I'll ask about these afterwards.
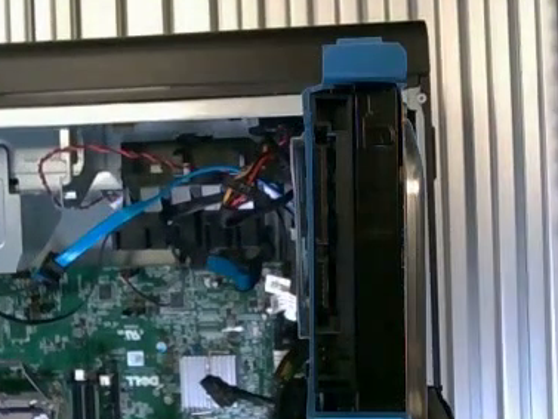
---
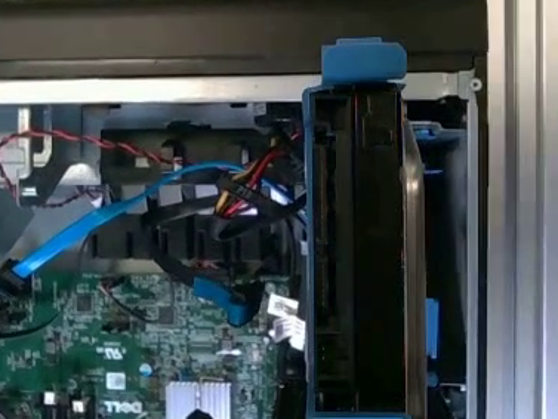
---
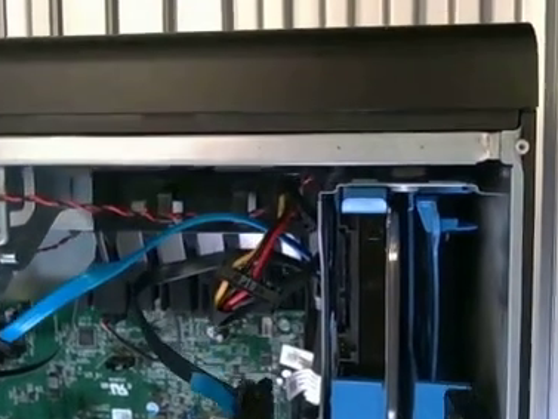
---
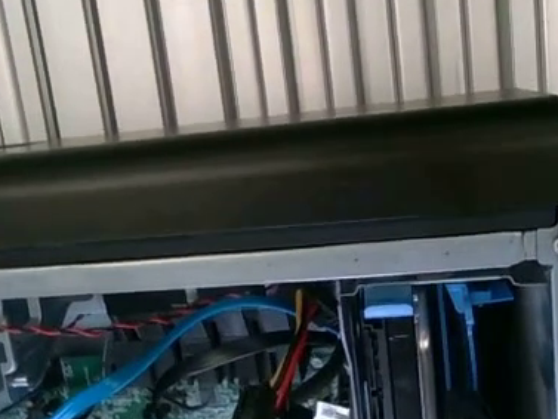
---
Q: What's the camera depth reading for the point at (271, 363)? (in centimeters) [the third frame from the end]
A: 40.2 cm
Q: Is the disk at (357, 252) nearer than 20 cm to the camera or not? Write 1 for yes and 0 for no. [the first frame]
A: 1
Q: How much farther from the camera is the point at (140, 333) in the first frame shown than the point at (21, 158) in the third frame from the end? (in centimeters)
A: 20.9 cm
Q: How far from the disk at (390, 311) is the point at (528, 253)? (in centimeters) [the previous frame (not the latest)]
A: 5.7 cm
